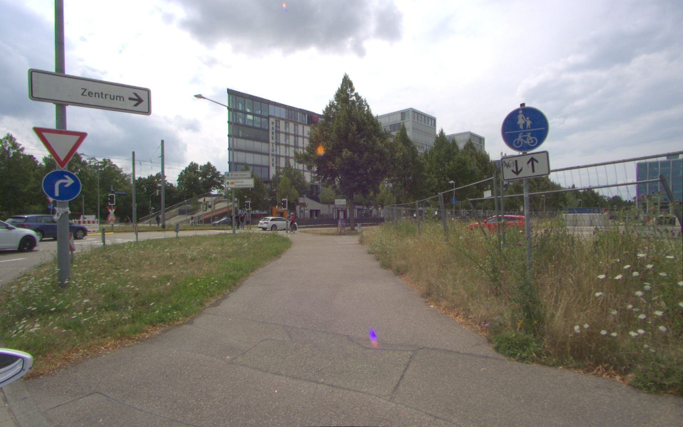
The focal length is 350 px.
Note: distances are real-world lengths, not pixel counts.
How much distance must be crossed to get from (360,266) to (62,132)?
24.3 ft

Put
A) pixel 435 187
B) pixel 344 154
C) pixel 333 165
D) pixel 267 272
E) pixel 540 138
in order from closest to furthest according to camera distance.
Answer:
1. pixel 540 138
2. pixel 267 272
3. pixel 333 165
4. pixel 344 154
5. pixel 435 187

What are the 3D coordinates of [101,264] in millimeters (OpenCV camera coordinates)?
(-6229, 1111, 9055)

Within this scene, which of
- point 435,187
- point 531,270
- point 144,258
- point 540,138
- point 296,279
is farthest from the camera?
point 435,187

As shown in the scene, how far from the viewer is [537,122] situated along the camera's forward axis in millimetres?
4857

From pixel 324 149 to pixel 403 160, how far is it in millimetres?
12637

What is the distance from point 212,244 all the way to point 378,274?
36.6 ft

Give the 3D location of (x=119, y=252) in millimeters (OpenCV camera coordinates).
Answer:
(-8032, 1114, 12628)

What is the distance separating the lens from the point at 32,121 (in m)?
6.49

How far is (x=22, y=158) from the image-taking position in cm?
5217

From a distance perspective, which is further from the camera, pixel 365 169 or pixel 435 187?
pixel 435 187

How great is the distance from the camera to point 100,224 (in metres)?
27.3

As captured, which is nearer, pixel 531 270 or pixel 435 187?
pixel 531 270

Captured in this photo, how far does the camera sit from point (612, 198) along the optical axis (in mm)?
4068

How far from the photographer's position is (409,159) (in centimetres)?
4072

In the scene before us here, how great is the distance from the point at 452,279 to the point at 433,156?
155 ft

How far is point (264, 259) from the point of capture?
1160 cm

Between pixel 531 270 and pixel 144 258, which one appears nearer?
pixel 531 270

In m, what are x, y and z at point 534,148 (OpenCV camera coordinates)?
(2.67, -0.96, 4.86)

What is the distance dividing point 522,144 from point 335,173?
94.4 feet

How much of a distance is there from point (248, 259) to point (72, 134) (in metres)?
5.45

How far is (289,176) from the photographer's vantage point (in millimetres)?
72287

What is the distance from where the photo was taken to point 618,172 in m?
3.93
